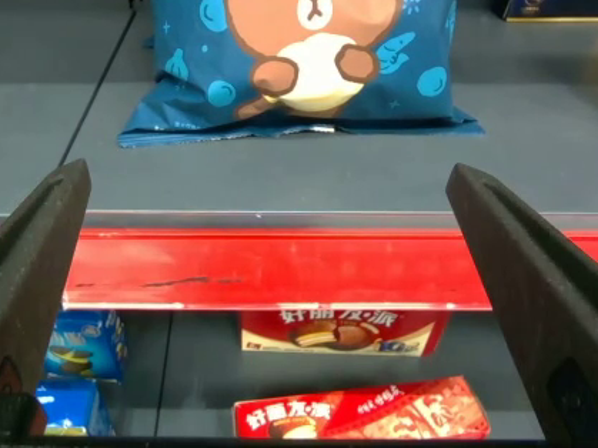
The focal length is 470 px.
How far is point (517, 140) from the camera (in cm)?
28.1
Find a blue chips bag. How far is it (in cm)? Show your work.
Pixel: (300, 33)
Edge pixels: (155, 40), (453, 28)
Size in the image = √((453 − 155)² + (40 − 28)²) = 298 px
True size ≈ 17.2 cm
Depth = focal length × true size / size in the image = 470 × 17.2 / 298 = 27.1 cm
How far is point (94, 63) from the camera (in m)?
0.366
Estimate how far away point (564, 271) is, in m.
0.088
